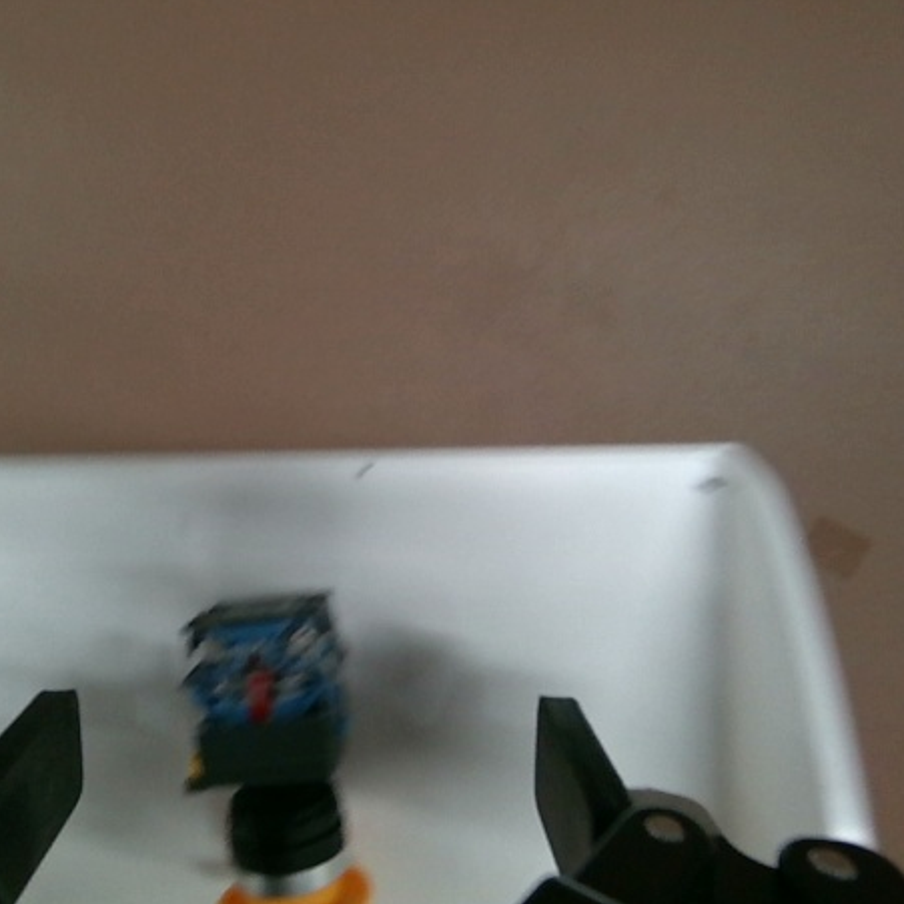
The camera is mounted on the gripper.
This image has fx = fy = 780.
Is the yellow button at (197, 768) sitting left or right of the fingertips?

left

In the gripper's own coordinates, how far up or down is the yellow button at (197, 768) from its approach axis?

4.9 cm down

